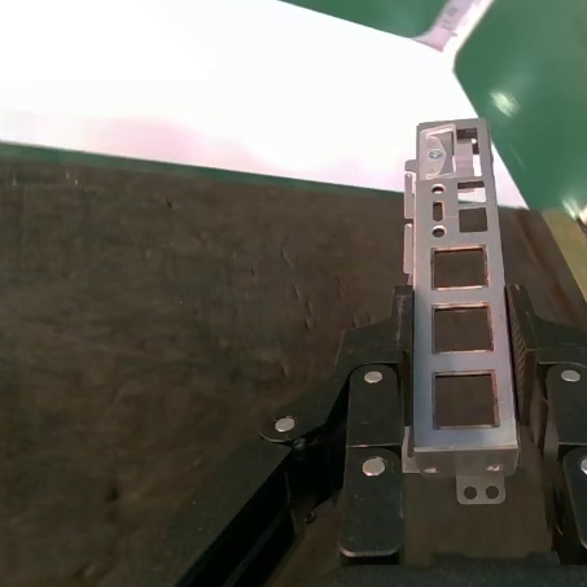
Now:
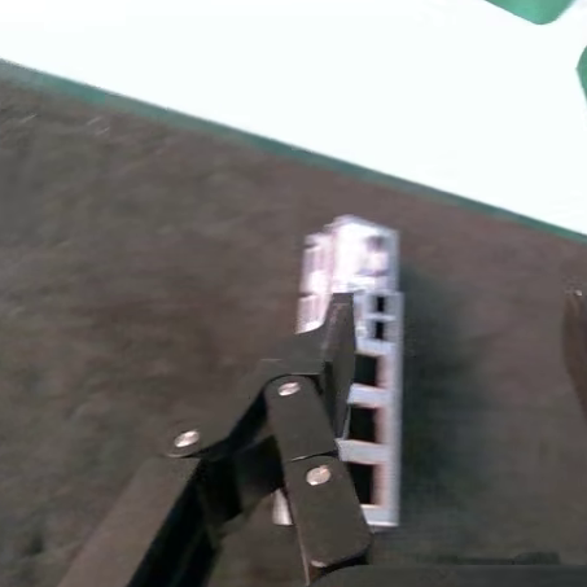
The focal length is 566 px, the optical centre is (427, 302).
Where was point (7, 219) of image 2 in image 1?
[22, 262]
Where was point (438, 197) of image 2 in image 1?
[360, 192]
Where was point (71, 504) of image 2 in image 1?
[131, 463]
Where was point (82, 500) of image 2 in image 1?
[138, 459]
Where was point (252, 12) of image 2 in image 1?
[161, 68]
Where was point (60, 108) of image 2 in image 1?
[38, 170]
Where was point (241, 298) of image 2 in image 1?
[221, 294]
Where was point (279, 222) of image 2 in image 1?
[236, 231]
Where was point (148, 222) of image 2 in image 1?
[133, 247]
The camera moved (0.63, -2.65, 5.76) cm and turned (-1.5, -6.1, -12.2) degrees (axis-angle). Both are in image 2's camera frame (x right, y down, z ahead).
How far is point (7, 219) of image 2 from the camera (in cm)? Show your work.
Same point in image 1: (22, 262)
Lens distortion: too large to triangulate
Estimated depth: about 18.3 cm
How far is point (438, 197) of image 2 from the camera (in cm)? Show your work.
Same point in image 1: (360, 192)
Lens distortion: small
Corrected for the turn = (360, 192) rotated by (1.5, 6.1, 12.2) degrees = (446, 172)
Parallax in y = 172 - 197 = -25 px
Pixels from centre = 172 - 302 = -130 px
Depth = (focal length * move down - pixels from centre * move ahead) / parallax = (566 * (-2.65) - (-130) * 5.76) / (-25) = (-1499.9 - (-748.8)) / (-25) = -751.1 / (-25) = 30.0 cm
